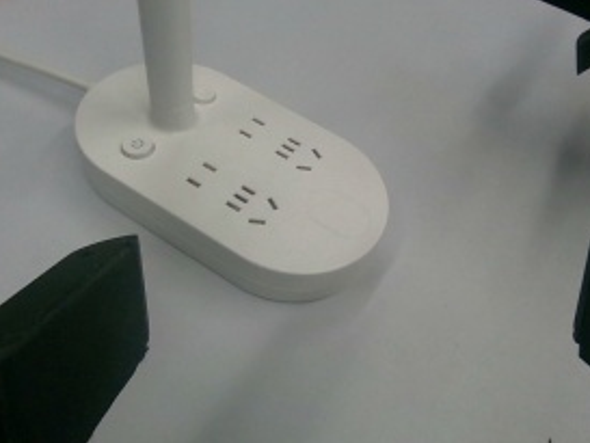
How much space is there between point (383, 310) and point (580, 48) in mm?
202

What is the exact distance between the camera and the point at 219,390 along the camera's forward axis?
0.212 m

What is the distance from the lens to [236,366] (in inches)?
8.59

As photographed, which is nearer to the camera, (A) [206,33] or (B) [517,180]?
(B) [517,180]

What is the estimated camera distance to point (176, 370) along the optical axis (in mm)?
214

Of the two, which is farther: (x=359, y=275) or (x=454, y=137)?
(x=454, y=137)

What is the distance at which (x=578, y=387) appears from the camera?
23.4 centimetres

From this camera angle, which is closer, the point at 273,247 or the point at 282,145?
the point at 273,247

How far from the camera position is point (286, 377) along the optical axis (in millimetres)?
219

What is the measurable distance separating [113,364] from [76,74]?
0.285 meters

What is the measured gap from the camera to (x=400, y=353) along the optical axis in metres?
0.232

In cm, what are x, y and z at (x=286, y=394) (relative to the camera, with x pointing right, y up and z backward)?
(-0.4, -7.9, -21.4)

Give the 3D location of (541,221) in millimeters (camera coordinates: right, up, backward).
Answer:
(160, 0, -296)

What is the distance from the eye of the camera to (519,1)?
0.459 meters

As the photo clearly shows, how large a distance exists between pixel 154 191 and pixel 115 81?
83mm

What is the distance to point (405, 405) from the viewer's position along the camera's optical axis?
21.8 centimetres

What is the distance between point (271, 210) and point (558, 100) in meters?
0.285

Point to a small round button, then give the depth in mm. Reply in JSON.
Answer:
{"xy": [139, 148], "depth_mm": 241}
